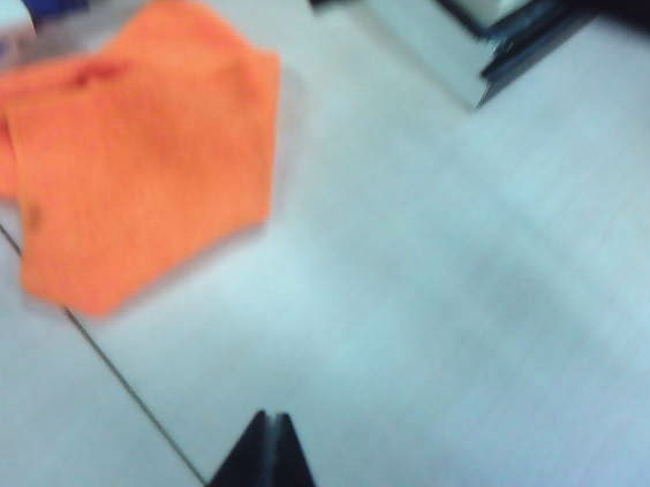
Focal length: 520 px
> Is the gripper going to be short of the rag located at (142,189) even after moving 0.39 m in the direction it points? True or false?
False.
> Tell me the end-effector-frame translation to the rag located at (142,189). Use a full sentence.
The hand-frame displacement from the fingertips to the rag located at (142,189) is 9.5 cm to the left, 5.3 cm down and 20.0 cm forward.
